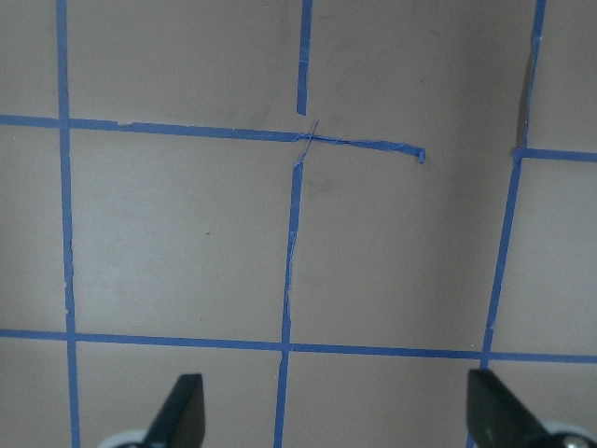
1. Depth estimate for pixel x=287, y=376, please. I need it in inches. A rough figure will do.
I'd estimate 20 inches.
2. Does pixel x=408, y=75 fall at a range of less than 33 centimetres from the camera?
No
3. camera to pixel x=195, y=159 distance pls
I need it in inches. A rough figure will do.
Roughly 18 inches.
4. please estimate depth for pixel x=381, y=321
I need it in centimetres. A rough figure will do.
Somewhere near 50 centimetres.
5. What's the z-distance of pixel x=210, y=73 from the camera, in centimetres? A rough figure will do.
The camera is 44 centimetres from pixel x=210, y=73.
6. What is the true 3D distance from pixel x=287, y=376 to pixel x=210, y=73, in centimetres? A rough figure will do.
Looks like 35 centimetres.
